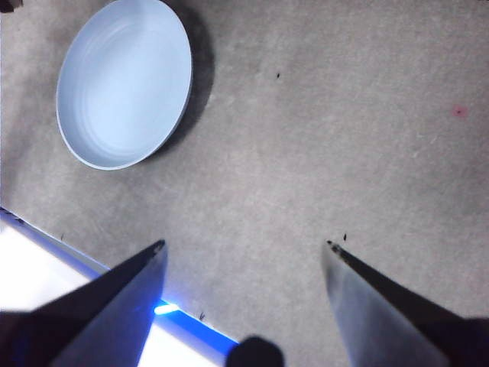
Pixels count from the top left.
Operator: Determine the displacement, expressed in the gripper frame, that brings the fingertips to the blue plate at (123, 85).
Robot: Left: 15.3 centimetres; up: 3.1 centimetres; forward: 32.5 centimetres
